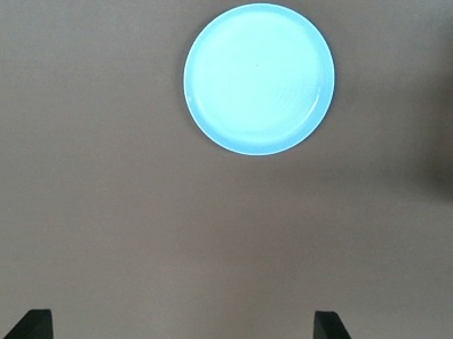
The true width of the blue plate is 184 mm.
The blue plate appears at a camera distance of 554 mm.
